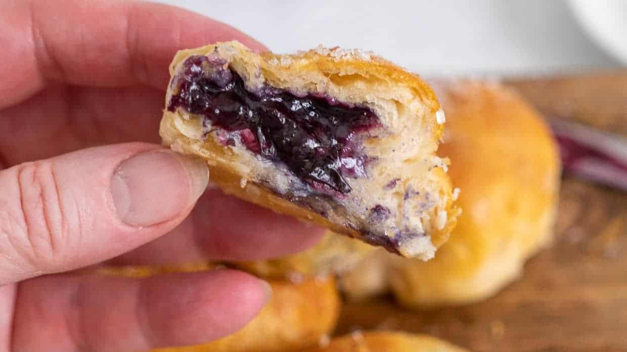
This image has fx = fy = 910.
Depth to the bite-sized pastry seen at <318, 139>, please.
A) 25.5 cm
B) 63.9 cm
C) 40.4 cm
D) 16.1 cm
D)
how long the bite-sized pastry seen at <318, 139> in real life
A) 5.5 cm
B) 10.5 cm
A)
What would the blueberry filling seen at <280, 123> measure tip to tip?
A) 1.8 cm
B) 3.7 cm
B)
